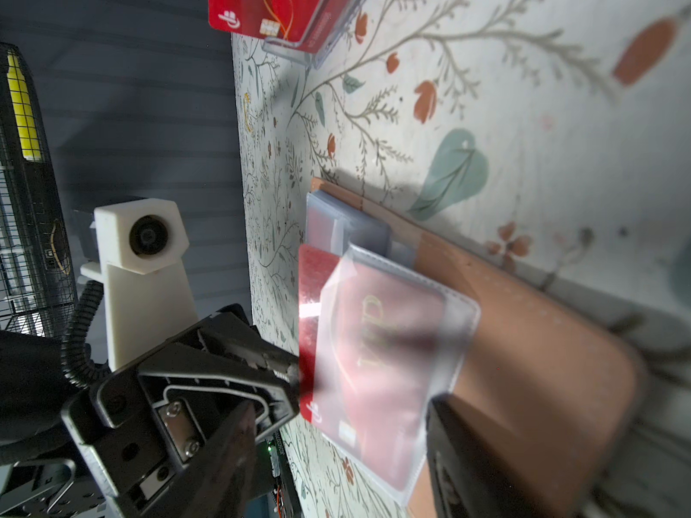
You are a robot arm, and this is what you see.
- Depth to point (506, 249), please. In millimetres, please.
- 71 mm
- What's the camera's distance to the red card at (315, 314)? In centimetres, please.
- 11.6 cm
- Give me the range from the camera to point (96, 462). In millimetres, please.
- 135 mm
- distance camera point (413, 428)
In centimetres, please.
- 10.3 cm
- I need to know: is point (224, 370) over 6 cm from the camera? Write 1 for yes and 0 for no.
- 1
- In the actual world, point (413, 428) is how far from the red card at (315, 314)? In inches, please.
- 2.0 in
